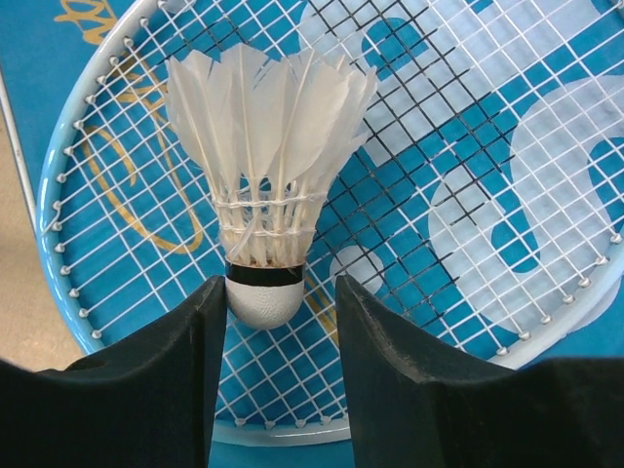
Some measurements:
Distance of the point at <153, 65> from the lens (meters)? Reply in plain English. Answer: The camera sees the point at <153, 65> at a depth of 0.165 m.
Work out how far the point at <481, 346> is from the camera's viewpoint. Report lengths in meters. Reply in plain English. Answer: The point at <481, 346> appears at a camera distance of 0.153 m.
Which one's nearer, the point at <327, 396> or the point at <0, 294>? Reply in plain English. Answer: Between the point at <327, 396> and the point at <0, 294>, the one more in the foreground is the point at <327, 396>.
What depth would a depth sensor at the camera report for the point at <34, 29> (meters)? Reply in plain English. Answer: The camera sees the point at <34, 29> at a depth of 0.170 m.
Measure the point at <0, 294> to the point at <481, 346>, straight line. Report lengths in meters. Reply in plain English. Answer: Measured in 3D, the distance from the point at <0, 294> to the point at <481, 346> is 0.200 m.
